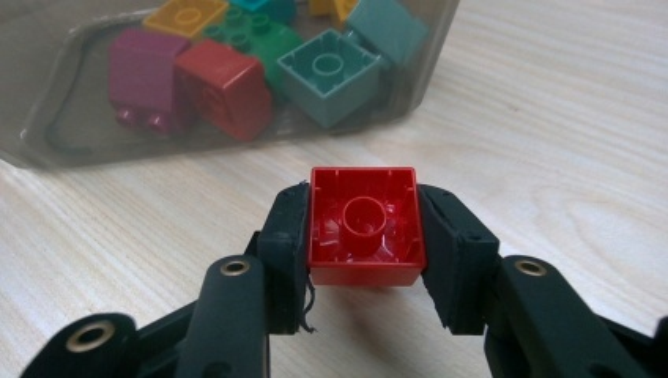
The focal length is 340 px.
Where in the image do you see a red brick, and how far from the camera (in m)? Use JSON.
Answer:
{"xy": [363, 214], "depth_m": 0.088}

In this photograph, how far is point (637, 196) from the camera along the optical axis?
0.14 meters

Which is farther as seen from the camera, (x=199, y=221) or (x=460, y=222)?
(x=199, y=221)

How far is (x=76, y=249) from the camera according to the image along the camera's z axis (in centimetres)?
13.5

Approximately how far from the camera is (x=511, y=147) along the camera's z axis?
0.15m

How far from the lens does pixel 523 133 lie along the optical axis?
0.16m

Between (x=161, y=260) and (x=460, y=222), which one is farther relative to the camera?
(x=161, y=260)

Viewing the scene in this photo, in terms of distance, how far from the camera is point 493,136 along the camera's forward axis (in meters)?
0.16

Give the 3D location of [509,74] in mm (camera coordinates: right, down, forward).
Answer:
(93, -60, 181)

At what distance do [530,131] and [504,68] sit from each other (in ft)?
0.15

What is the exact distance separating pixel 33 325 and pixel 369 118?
150mm

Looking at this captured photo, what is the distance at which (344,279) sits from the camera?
85 mm

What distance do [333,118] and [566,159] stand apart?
10.4cm

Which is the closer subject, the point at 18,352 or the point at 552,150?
the point at 18,352

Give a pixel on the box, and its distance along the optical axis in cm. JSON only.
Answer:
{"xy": [70, 137], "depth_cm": 14.9}

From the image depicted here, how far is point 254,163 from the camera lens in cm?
15.5

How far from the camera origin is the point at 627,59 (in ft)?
0.60

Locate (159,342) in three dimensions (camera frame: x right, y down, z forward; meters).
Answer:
(-0.031, 0.027, 0.061)

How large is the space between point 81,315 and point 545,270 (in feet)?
0.47
